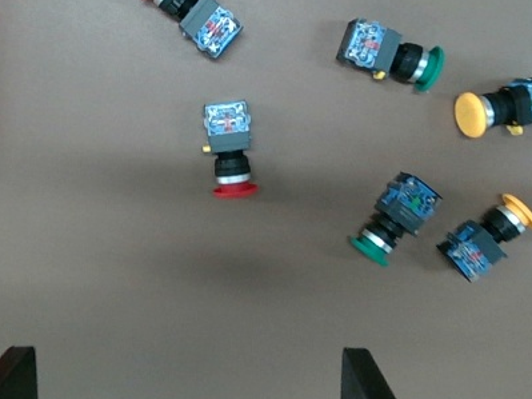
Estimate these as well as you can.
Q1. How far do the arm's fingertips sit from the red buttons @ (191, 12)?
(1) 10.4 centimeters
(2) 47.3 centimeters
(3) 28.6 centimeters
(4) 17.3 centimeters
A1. (3)

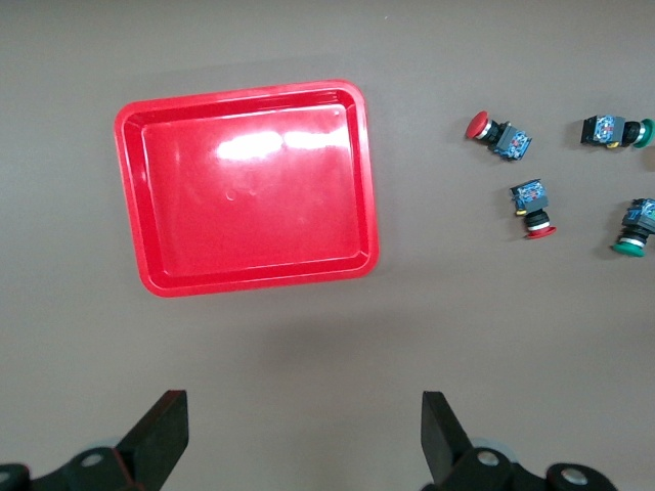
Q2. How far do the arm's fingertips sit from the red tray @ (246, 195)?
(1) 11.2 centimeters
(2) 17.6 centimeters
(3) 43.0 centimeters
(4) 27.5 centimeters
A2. (3)

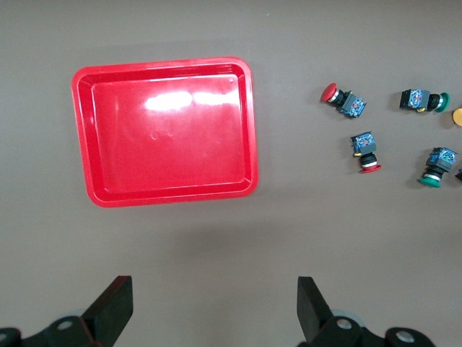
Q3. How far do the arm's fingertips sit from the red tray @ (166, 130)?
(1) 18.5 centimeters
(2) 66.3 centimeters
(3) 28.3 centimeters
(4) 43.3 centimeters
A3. (4)

